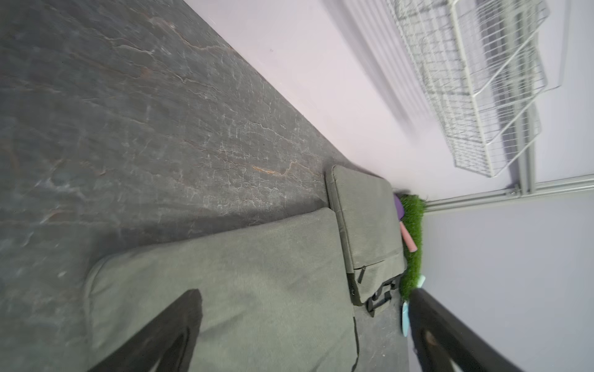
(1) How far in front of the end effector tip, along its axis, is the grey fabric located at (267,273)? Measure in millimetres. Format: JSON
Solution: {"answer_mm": 147}
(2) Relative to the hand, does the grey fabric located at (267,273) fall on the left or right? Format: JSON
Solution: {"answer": "left"}
